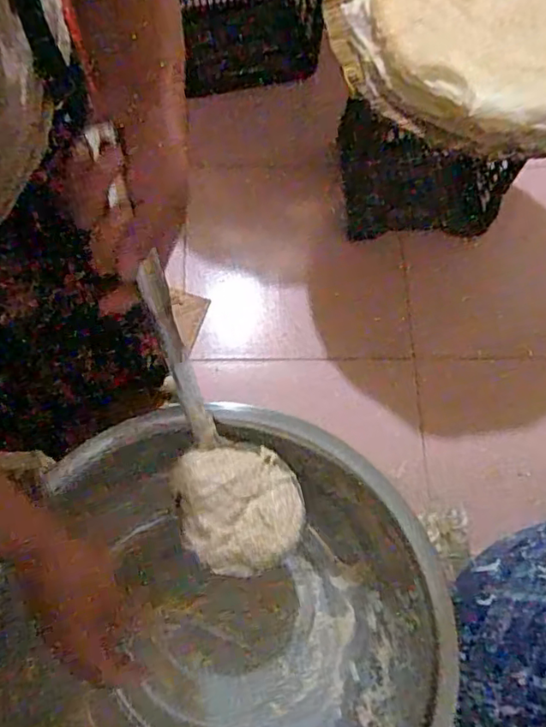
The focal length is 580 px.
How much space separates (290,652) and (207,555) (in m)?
0.162

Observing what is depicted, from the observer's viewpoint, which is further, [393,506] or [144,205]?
[393,506]

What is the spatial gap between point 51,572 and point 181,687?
163mm

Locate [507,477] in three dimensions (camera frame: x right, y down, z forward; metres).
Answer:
(0.477, 0.240, 1.207)

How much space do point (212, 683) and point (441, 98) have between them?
2.617 ft

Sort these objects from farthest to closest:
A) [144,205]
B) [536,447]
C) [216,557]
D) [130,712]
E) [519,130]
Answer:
[536,447] > [519,130] > [130,712] > [216,557] > [144,205]

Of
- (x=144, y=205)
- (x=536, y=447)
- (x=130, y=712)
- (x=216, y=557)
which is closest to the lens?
(x=144, y=205)

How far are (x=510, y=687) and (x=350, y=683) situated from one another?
169mm

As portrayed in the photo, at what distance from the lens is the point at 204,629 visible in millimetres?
542

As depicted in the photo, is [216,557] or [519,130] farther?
[519,130]

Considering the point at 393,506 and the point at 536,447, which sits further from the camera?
the point at 536,447

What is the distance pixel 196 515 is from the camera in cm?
46.2

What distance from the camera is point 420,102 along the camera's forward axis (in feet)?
2.885

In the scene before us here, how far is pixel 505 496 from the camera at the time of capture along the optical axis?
117.9 cm

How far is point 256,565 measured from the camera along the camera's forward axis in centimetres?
46.2

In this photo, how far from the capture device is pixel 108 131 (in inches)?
14.84

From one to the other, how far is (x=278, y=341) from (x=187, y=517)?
86.5cm

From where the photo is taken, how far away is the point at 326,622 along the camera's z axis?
0.544 meters

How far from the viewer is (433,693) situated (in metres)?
0.442

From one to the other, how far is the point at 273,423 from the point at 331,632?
213mm

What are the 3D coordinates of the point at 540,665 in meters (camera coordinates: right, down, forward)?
(0.246, 0.282, 0.533)

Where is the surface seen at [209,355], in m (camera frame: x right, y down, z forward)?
(-0.141, -0.011, 1.259)

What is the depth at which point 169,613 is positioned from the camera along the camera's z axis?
0.543m
